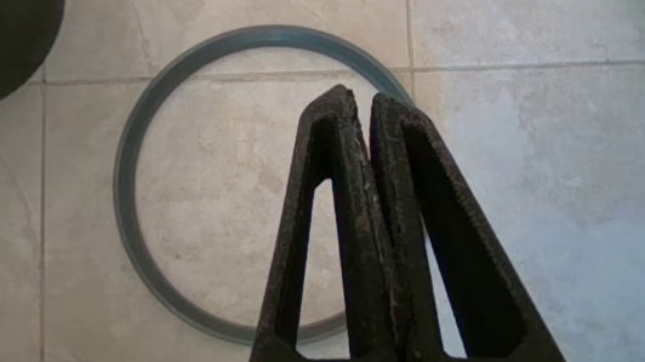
1. How far away does point (x=553, y=84) sit from the point where this was shot?
64.1 cm.
2. Distance of point (x=223, y=118) from the lens?
64.1 cm.
3. Not the pixel distance, the real one: how far is point (x=583, y=262) from point (x=223, y=118)?
31.6 cm.
4. Depth estimate for point (x=583, y=262), please.
62.9 cm.
